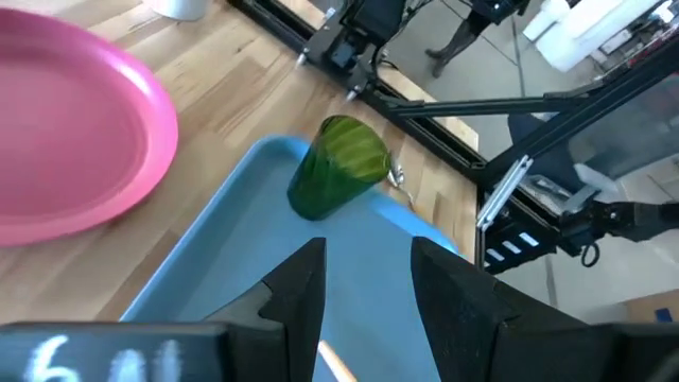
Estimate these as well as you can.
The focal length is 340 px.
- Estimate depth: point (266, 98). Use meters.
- Around 0.512 meters.
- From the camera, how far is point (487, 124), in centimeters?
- The depth is 264.8 centimeters.
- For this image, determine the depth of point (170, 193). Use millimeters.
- Close to 362 millimeters.
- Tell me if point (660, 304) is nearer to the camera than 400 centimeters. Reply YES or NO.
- YES
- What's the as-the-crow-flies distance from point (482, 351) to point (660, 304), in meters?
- Just about 3.229 meters.
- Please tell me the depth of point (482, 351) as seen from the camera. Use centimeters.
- Close to 6.5 centimeters.
